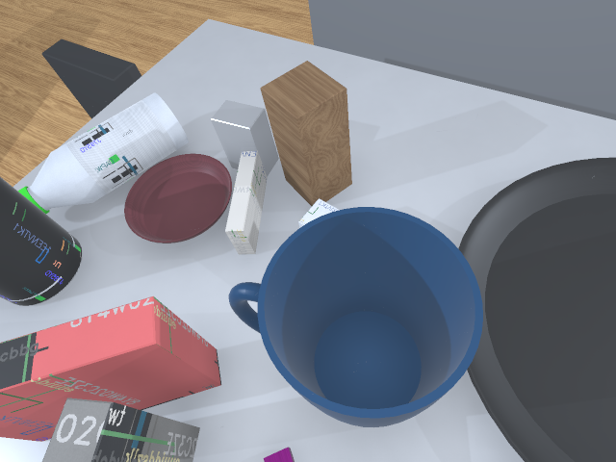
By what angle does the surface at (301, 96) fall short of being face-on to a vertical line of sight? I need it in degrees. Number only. 0
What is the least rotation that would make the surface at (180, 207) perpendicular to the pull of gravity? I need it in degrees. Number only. 0
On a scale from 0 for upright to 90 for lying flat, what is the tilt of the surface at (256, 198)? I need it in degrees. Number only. 0
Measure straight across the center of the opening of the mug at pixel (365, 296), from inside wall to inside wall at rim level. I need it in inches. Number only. 3.7
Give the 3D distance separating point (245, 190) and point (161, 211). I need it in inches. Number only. 4.0
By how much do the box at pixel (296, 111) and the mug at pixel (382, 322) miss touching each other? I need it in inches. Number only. 3.6
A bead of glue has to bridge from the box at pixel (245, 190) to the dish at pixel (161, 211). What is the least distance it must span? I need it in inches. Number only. 0.4
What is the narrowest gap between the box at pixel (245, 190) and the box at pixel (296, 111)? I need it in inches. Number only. 0.7
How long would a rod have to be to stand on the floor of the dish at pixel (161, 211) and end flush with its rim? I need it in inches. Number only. 0.6
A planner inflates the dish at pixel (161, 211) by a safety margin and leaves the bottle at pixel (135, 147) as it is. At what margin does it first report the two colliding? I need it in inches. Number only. 0.3
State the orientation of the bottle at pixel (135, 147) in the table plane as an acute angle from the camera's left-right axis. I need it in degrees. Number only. 39
